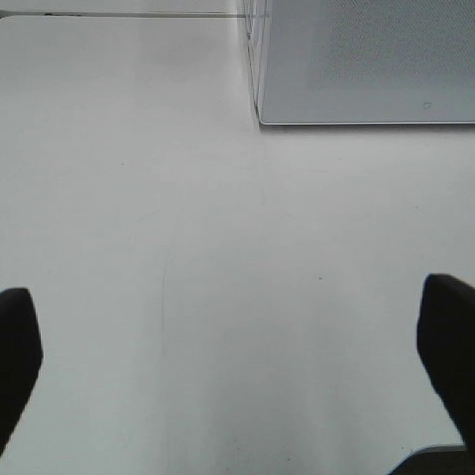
Input: sideways offset the microwave @ [334, 60] vs gripper
Give it in mm.
Output: 111 millimeters right
Input: i need the depth for the microwave @ [334, 60]
Give it in mm.
Output: approximately 496 millimeters
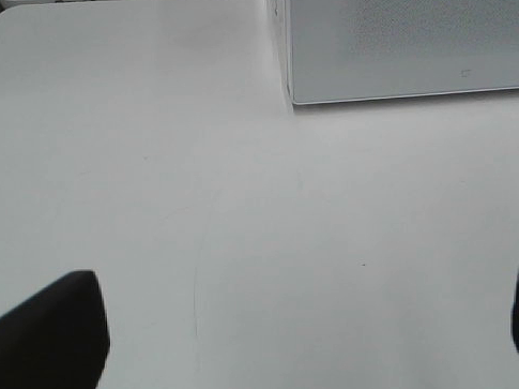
Input: sideways offset the microwave @ [371, 28] vs gripper
Give it in mm.
Output: 61 millimeters right
Input: i need the depth for the microwave @ [371, 28]
Give it in mm.
Output: approximately 488 millimeters
